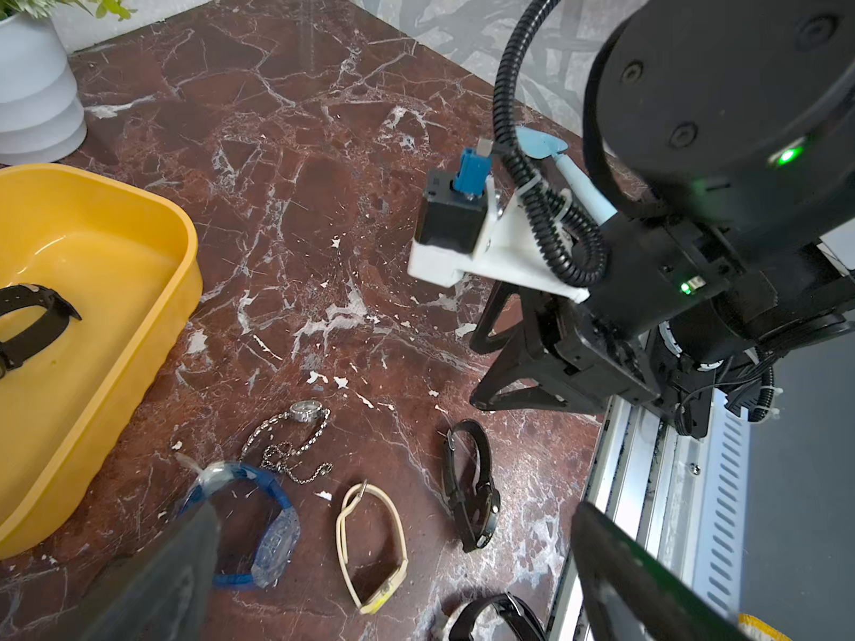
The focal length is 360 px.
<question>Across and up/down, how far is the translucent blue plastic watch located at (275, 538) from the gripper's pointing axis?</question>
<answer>It's 7.5cm left and 12.4cm down.</answer>
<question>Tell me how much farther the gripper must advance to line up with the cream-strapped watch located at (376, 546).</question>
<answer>Around 10.0cm to go.</answer>
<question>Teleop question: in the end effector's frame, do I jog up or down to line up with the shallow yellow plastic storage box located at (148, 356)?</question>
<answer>Go down.</answer>
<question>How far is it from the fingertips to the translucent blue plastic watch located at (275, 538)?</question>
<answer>I'd put it at 16.4cm.</answer>
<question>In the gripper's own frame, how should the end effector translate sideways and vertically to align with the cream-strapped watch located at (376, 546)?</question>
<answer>Go 1.6cm left and 16.7cm down.</answer>
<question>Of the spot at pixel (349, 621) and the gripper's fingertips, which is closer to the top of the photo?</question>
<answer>The gripper's fingertips are closer to the top edge than the spot at pixel (349, 621).</answer>
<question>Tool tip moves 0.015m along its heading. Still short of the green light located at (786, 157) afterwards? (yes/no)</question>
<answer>yes</answer>
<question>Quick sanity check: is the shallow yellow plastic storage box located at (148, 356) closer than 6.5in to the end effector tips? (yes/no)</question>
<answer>no</answer>
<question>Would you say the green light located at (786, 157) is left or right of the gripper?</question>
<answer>right</answer>
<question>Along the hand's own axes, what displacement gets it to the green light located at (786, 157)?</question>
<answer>Go 9.4cm right, 8.1cm up and 3.2cm forward.</answer>
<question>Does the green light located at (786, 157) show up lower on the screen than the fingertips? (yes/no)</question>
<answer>No.</answer>
